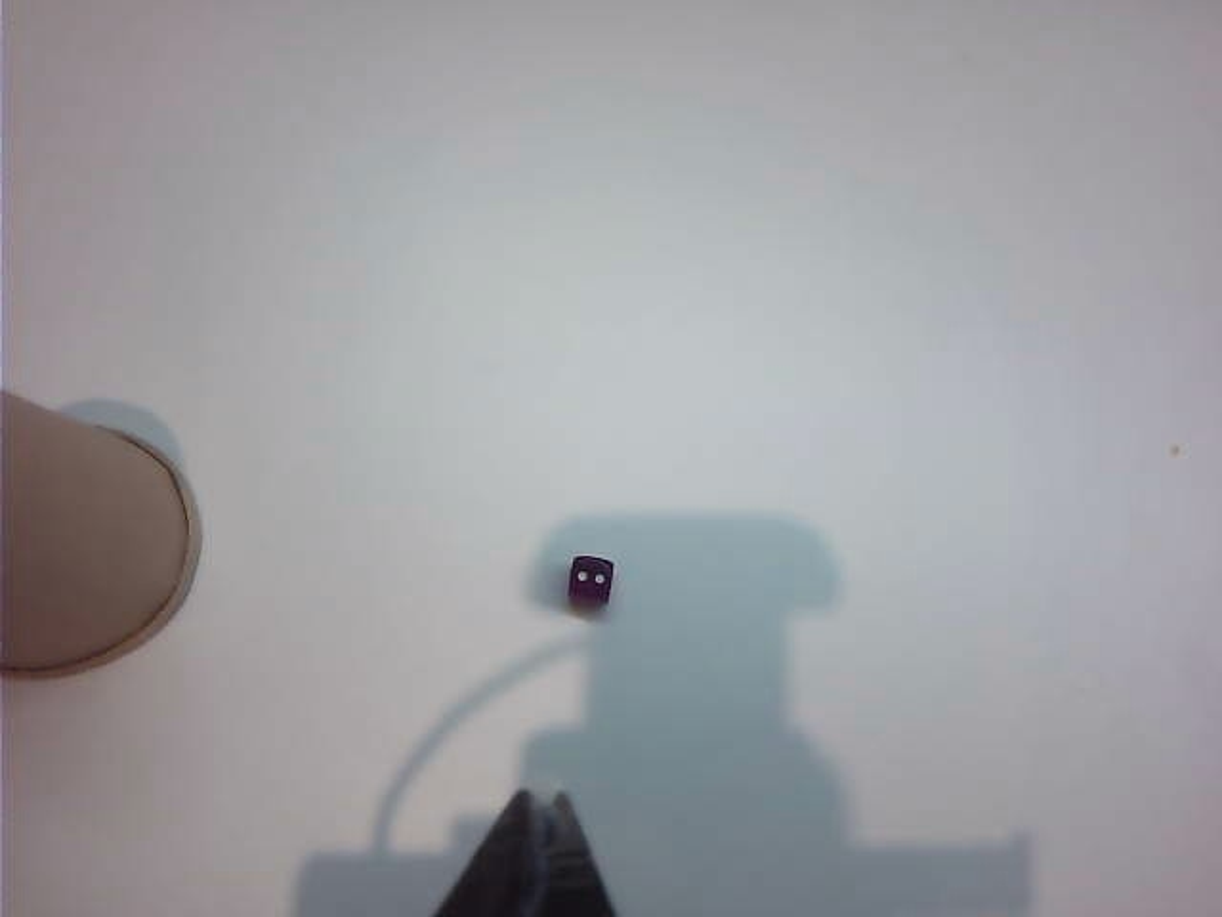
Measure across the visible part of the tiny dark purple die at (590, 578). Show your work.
Physical span ≈ 1.3 cm
Edge pixels: (587, 603), (593, 556)
Apparent span = √((593 - 587)² + (603 - 556)²) = 47 px
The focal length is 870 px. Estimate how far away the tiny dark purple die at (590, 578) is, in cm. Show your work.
Distance from the camera = focal length × physical span / apparent span = 870 × 1.3 / 47 = 24.1 cm
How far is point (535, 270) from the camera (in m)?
0.29
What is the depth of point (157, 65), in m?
0.30
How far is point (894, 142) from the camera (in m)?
0.30
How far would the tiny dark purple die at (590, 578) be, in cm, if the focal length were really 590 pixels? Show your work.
Distance from the camera = focal length × physical span / apparent span = 590 × 1.3 / 47 = 16.3 cm
